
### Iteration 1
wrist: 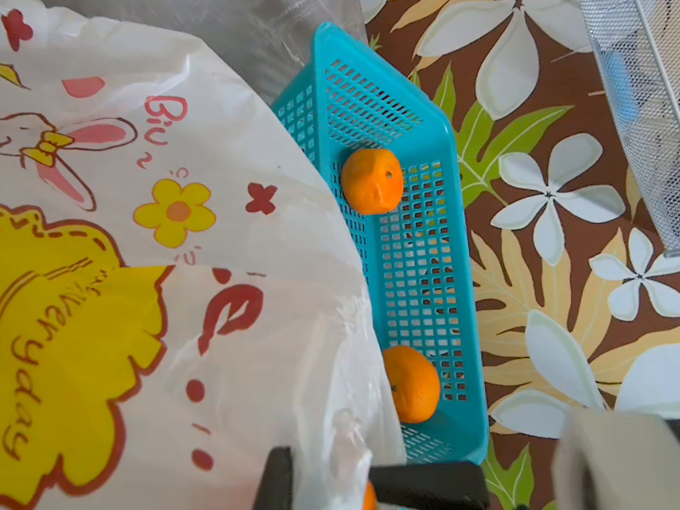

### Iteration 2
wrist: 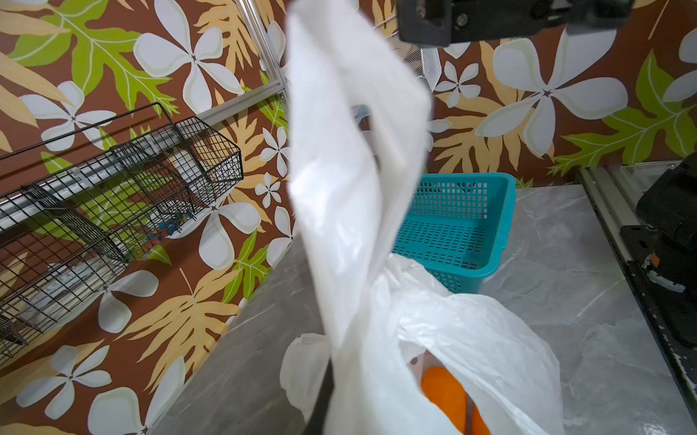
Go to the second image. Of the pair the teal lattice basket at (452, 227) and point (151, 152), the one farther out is the teal lattice basket at (452, 227).
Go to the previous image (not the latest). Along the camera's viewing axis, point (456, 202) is 0.506 metres out.
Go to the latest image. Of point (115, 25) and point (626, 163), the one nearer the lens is point (115, 25).
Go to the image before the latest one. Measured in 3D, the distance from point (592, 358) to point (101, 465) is 0.604 metres.
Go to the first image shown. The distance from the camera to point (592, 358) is 0.577 metres.
